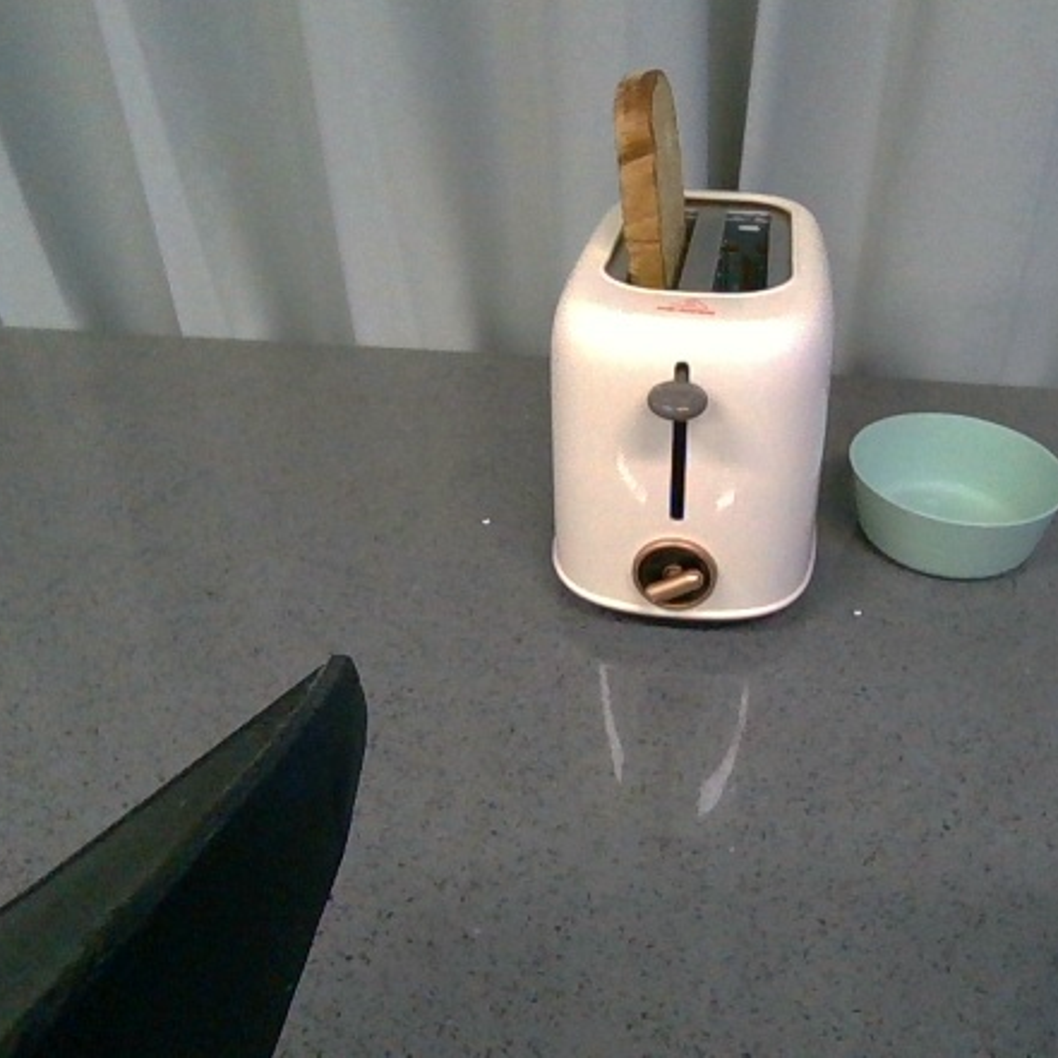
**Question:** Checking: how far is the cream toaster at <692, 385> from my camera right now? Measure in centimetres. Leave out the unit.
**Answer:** 38.3

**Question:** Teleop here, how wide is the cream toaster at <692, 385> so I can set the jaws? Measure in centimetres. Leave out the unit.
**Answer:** 12.1

